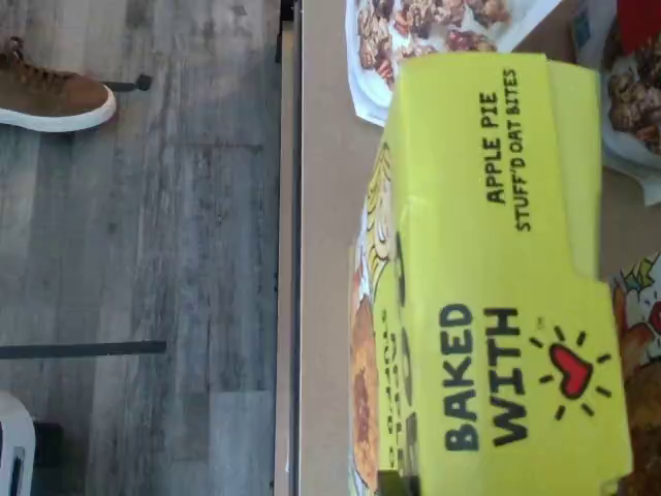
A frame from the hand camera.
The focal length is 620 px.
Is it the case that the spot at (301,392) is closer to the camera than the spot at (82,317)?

Yes.

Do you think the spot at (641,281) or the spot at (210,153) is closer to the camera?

spot at (641,281)

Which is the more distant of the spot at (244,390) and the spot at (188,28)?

spot at (188,28)

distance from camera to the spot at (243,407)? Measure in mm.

967

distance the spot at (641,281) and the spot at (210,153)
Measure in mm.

928

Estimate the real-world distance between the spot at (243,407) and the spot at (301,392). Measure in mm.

726

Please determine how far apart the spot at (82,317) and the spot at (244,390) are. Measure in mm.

277

